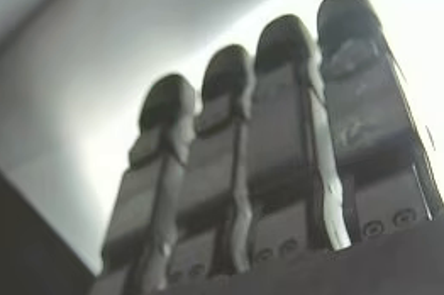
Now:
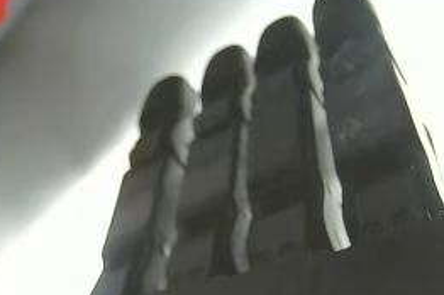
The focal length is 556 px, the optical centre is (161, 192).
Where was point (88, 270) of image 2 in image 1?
hidden
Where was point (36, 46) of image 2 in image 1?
out of view
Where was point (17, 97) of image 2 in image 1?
out of view
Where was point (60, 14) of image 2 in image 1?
out of view
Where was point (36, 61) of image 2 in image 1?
out of view
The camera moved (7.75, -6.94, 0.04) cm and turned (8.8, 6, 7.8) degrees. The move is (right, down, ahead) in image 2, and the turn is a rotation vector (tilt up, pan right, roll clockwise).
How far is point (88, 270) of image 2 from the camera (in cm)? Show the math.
Same point in image 1: hidden, so can't triangulate
Depth ≈ 43.2 cm
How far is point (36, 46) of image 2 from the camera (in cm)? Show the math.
Same point in image 1: out of view, so can't triangulate
Depth ≈ 36.7 cm
